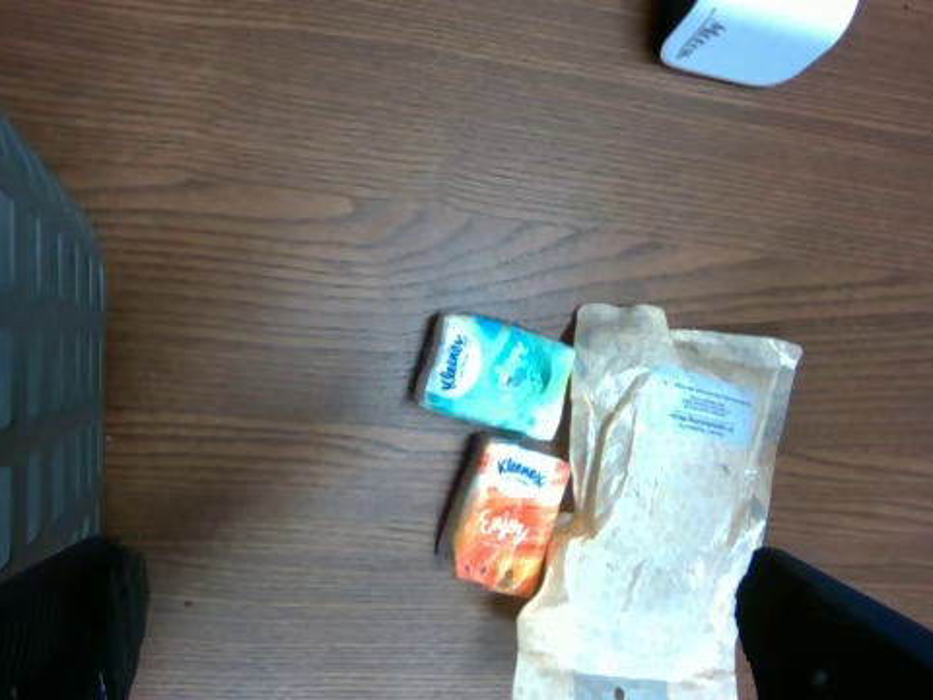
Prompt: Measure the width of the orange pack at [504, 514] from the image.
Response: 5.3 cm

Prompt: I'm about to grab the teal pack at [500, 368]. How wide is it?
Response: 5.2 cm

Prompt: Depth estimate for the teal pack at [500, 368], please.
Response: 32.8 cm

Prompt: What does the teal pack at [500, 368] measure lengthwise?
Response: 7.4 cm

